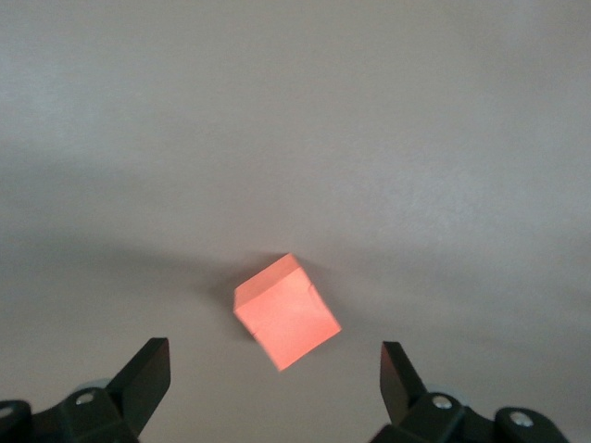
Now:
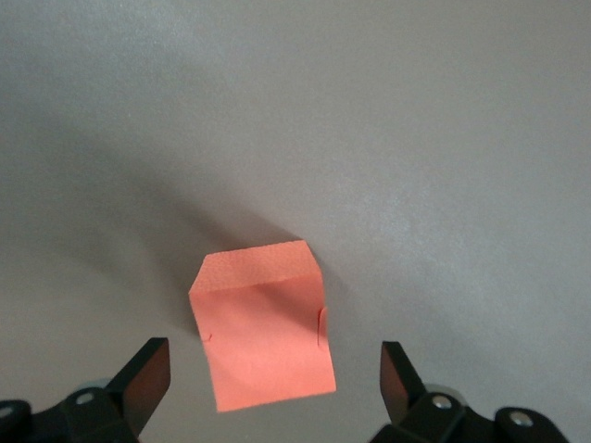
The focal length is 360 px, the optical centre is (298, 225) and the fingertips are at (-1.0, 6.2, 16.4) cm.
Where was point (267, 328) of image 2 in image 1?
[284, 312]
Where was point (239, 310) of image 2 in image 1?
[265, 309]
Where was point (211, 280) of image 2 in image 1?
[243, 299]
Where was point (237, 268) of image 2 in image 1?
[256, 286]
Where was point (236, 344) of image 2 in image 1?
[271, 328]
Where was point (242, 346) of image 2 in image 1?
[275, 328]
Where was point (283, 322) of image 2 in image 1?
[292, 304]
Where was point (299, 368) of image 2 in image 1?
[313, 326]
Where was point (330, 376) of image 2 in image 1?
[333, 324]
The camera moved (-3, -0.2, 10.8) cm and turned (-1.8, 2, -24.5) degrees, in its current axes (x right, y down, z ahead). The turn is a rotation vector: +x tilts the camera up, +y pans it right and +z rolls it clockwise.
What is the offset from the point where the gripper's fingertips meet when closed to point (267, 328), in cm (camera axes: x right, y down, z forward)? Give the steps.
Same point in image 1: (284, 312)
Lens distortion: small
With the camera's turn undone = (284, 312) rotated by (1.8, -2, 24.5) degrees = (240, 285)
Parallax in y = 285 - 328 = -43 px
Pixels from centre = 285 - 225 = 60 px
Depth = (focal length * move down - pixels from centre * move ahead) / parallax = (360 * (-0.2) - 60 * 10.8) / (-43) = (-72 - 648) / (-43) = -720 / (-43) = 16.7 cm
Right of the camera = (x - centre x) * depth / focal length = (267 - 298) * 16.7 / 360 = -1.4 cm
Down from the camera = (y - centre y) * depth / focal length = (328 - 225) * 16.7 / 360 = 4.8 cm
From the fingertips = (right, down, depth) - fingertips = (-1.4, 4.8, 16.7) - (-1.0, 6.2, 16.4) = (-0.4, -1.4, 0.3) cm
Is that point where the fingertips would close? maybe
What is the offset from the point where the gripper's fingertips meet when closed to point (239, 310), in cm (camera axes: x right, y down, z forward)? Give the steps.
Same point in image 1: (265, 309)
Lens distortion: small
With the camera's turn undone = (265, 309) rotated by (1.8, -2, 24.5) degrees = (223, 274)
Parallax in y = 274 - 310 = -36 px
Pixels from centre = 274 - 225 = 49 px
Depth = (focal length * move down - pixels from centre * move ahead) / parallax = (360 * (-0.2) - 49 * 10.8) / (-36) = (-72 - 529.2) / (-36) = -601.2 / (-36) = 16.7 cm
Right of the camera = (x - centre x) * depth / focal length = (239 - 298) * 16.7 / 360 = -2.7 cm
Down from the camera = (y - centre y) * depth / focal length = (310 - 225) * 16.7 / 360 = 3.9 cm
From the fingertips = (right, down, depth) - fingertips = (-2.7, 3.9, 16.7) - (-1.0, 6.2, 16.4) = (-1.7, -2.3, 0.3) cm
Is that point where the fingertips would close? no
